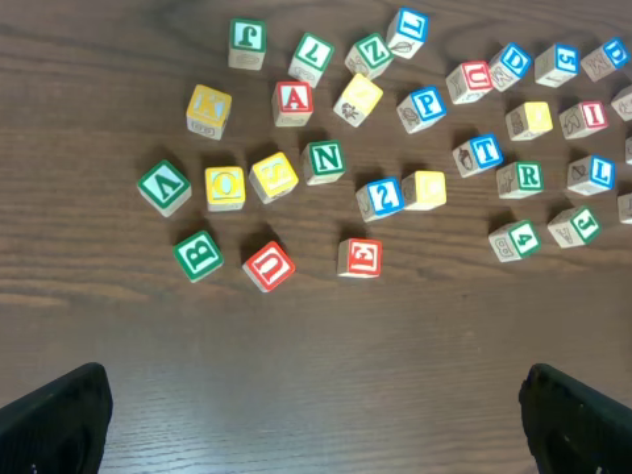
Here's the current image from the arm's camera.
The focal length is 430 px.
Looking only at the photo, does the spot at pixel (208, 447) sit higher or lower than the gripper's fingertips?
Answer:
lower
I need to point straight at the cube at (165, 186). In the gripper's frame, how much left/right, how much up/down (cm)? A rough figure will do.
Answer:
left: 11 cm, down: 4 cm
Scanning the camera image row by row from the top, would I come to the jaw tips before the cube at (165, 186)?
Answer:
no
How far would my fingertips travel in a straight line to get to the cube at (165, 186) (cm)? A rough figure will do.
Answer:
about 27 cm
